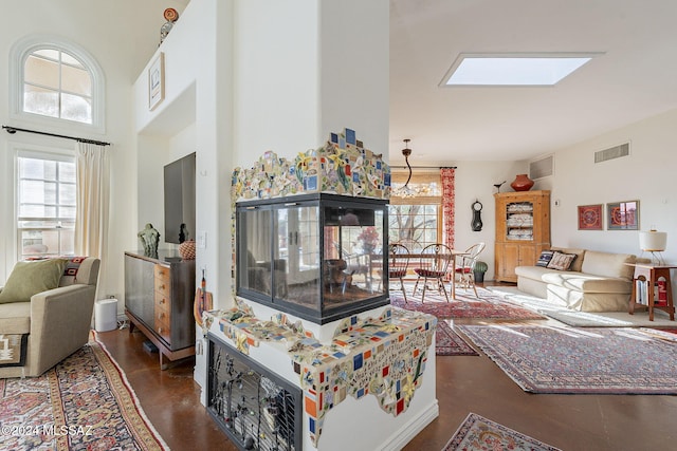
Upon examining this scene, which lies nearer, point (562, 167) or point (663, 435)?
point (663, 435)

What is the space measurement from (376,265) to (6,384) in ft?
9.46

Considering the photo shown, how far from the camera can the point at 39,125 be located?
132 inches

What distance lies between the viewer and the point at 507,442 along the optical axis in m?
1.74

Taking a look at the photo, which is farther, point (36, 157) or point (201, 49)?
point (36, 157)

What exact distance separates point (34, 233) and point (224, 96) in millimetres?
3012

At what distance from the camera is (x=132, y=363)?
8.80 ft

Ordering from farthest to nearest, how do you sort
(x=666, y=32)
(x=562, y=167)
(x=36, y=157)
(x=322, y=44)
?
(x=562, y=167), (x=36, y=157), (x=666, y=32), (x=322, y=44)

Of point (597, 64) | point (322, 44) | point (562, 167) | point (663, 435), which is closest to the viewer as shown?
point (322, 44)

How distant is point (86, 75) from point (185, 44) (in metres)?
2.08

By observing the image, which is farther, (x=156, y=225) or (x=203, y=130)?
(x=156, y=225)

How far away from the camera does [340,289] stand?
1655 mm

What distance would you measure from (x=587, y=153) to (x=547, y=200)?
1.13m

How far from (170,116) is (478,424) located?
3.71 m

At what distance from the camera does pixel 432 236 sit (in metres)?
7.00

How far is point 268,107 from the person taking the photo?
6.16ft

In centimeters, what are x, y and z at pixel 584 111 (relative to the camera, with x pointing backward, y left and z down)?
(-397, -314, -146)

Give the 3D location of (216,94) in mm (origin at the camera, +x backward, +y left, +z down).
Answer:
(-2152, 847, -910)

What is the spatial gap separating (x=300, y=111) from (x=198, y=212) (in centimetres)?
126

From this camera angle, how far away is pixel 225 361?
6.29 feet

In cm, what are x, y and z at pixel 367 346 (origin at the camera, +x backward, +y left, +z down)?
(-147, -14, 58)

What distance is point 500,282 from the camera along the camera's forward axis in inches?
256

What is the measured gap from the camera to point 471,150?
236 inches
